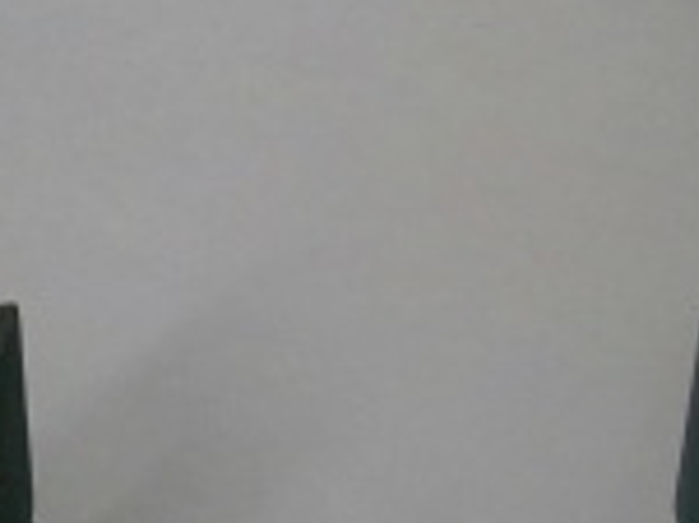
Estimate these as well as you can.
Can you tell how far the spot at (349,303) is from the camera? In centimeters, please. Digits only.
18.5
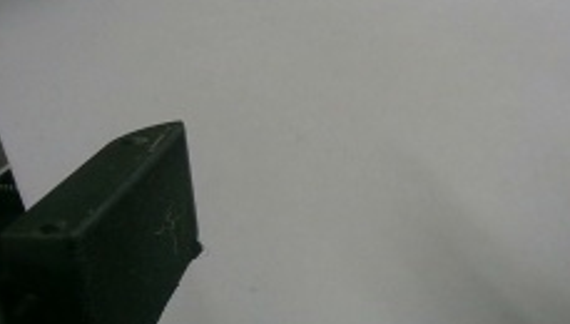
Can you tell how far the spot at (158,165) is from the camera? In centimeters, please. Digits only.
9.2
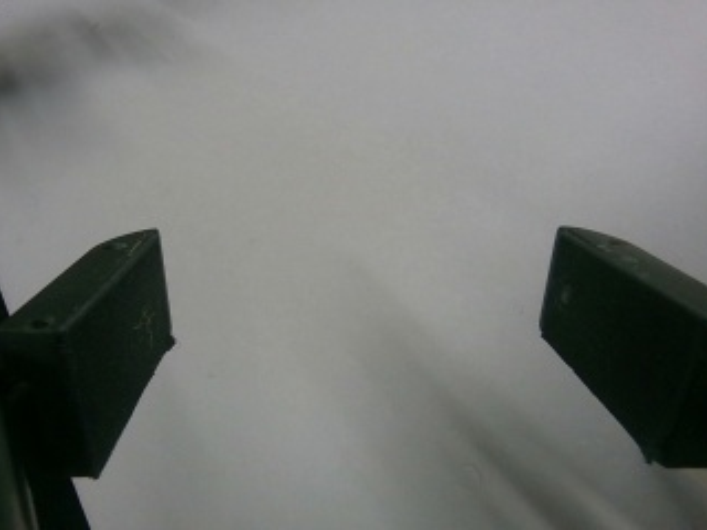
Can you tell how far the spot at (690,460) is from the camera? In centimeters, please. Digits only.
7.7
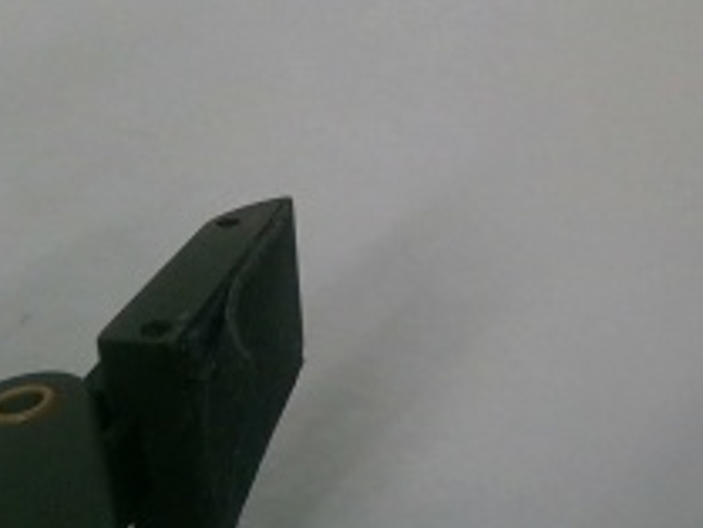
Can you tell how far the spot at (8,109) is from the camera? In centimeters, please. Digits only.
16.2
